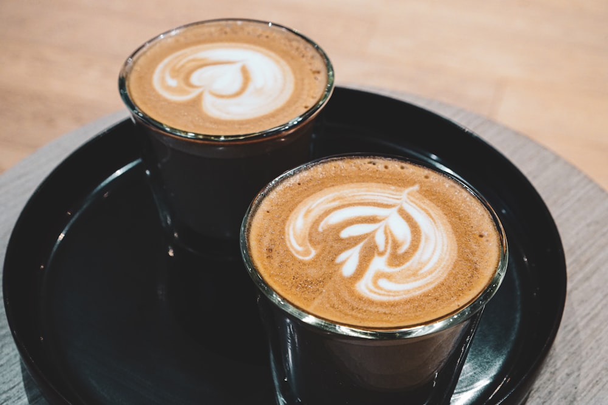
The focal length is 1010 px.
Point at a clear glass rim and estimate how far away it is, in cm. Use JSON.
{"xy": [373, 331], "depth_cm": 30.8}
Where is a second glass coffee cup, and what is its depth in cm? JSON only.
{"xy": [222, 117], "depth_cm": 41.2}
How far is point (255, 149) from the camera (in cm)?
39.7
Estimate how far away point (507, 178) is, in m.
0.431
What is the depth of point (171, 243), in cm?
43.1
